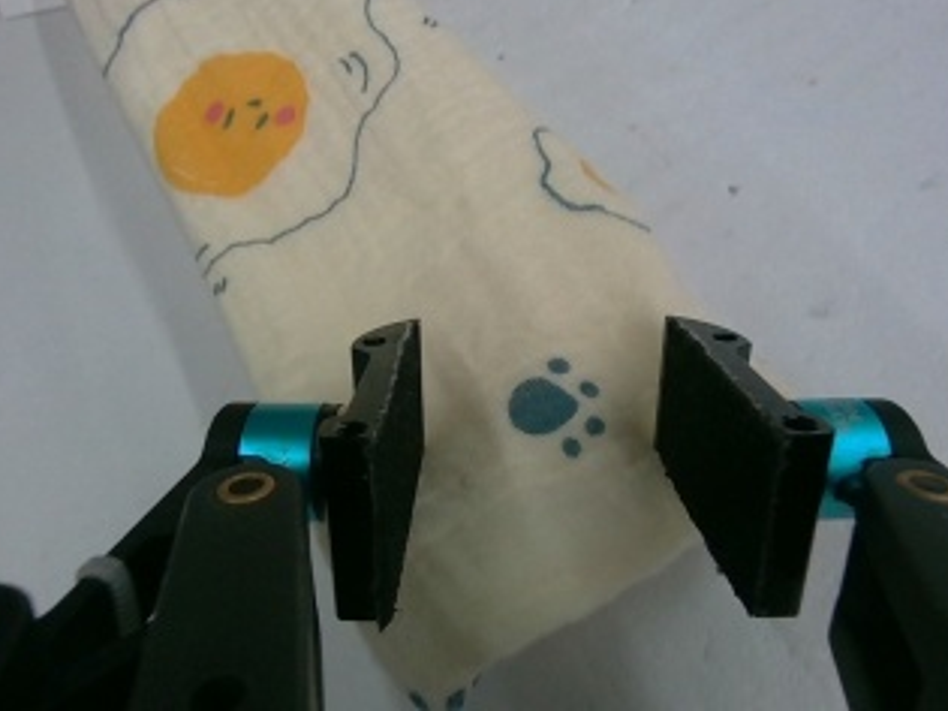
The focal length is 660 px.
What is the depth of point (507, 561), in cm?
9.2
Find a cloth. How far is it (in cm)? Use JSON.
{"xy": [383, 200], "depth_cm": 12.8}
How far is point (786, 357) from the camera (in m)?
0.12
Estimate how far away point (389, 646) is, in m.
0.09
